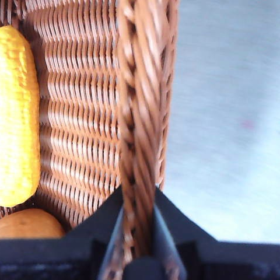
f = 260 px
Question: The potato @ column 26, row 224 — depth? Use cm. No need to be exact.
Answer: It's 21 cm away.

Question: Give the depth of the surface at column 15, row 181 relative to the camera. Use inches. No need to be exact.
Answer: The surface at column 15, row 181 sits about 8 in away.

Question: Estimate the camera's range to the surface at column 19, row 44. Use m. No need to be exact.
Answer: Roughly 0.20 m from the viewpoint.

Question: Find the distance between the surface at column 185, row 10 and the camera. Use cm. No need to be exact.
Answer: That's 28 cm.

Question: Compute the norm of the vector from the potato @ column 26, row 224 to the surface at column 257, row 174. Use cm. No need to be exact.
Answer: About 24 cm apart.

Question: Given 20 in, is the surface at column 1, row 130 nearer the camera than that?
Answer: Yep

